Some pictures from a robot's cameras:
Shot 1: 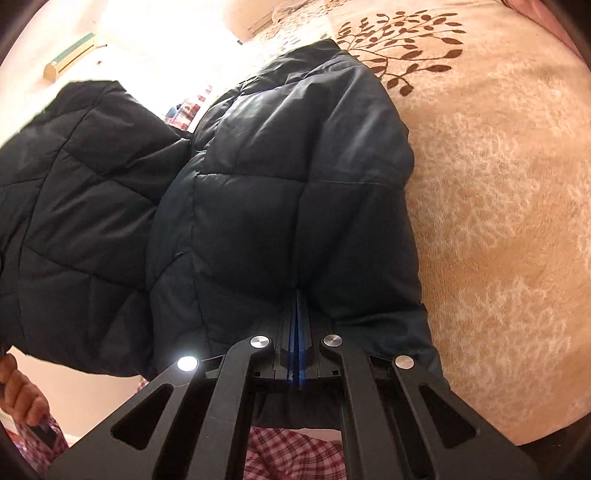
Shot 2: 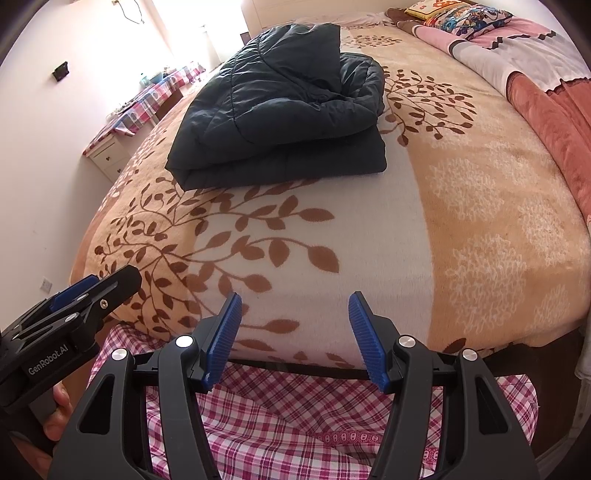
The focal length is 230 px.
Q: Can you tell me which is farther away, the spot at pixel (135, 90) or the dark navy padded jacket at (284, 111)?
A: spot at pixel (135, 90)
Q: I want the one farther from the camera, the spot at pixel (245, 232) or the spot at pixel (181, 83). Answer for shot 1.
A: spot at pixel (181, 83)
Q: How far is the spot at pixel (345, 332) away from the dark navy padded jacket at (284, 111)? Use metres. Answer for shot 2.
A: 0.201
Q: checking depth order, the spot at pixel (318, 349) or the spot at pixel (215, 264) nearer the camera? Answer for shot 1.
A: spot at pixel (318, 349)
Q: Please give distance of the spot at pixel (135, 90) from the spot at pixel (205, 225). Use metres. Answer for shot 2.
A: 2.234
